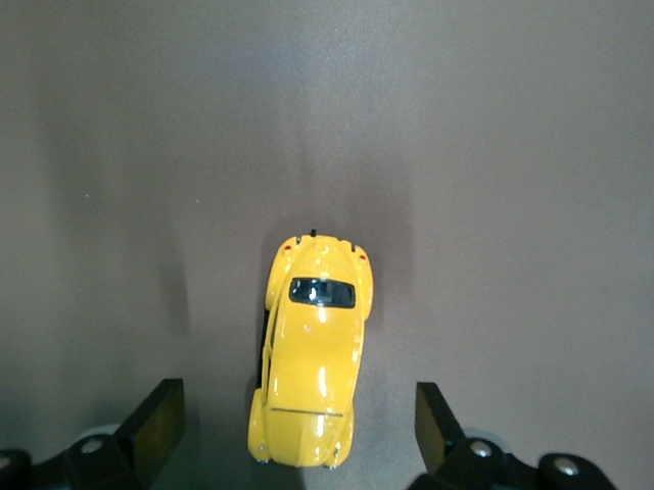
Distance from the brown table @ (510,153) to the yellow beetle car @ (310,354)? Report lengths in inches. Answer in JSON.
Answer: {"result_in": 5.1}
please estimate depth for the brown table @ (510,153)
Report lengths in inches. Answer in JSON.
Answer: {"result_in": 7.2}
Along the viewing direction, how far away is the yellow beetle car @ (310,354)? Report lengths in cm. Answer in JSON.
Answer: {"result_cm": 15.8}
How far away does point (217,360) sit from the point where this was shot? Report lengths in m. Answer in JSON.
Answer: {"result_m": 0.183}
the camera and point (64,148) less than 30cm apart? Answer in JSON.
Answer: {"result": true}
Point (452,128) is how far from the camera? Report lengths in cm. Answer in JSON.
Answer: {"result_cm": 18.0}
